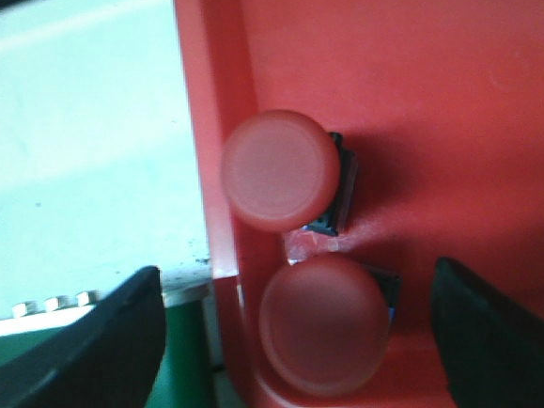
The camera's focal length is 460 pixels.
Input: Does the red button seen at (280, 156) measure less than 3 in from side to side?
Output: Yes
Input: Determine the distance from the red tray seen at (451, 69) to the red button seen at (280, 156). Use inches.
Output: ~4 in
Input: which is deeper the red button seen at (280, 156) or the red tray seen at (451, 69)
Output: The red tray
